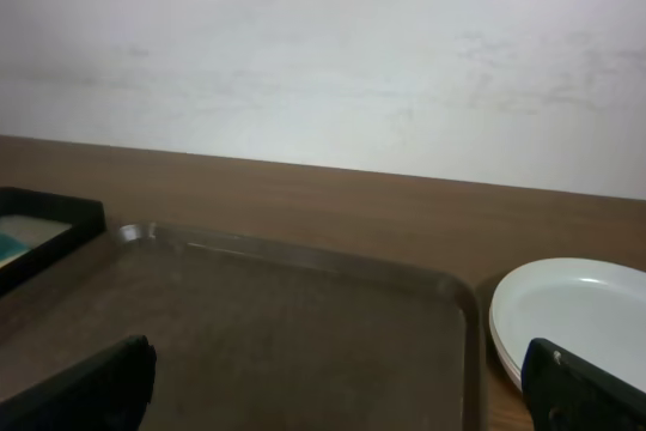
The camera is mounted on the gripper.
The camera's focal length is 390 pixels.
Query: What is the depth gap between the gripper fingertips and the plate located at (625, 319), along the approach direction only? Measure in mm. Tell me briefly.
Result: Estimated 200 mm.
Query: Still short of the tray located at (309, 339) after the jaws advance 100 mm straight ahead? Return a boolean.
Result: True
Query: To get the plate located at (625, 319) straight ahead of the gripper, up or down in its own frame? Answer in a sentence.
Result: Move down.
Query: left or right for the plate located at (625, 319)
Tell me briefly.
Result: Right, no doubt.
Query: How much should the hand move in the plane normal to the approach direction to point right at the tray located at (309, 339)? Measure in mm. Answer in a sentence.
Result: Shift 24 mm to the left and 156 mm down.
